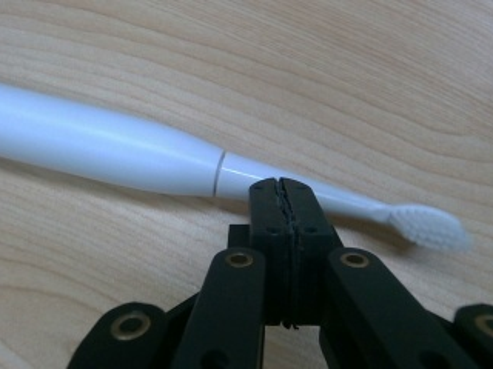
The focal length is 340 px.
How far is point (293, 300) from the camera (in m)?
0.08
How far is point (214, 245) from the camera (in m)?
0.12
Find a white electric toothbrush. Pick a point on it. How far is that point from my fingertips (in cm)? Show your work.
Where the fingertips would meet: at (275, 203), depth ≈ 11.2 cm
White electric toothbrush: at (51, 132), depth ≈ 11.0 cm
Ahead = object depth − fingertip depth = 11.0 − 11.2 = -0.2 cm
Right of the fingertips ≈ -7.4 cm
Down from the fingertips ≈ -2.4 cm
Distance = √(ahead² + right² + down²) = √((-0.2)² + (-7.4)² + (-2.4)²) = 7.8 cm
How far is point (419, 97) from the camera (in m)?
0.14
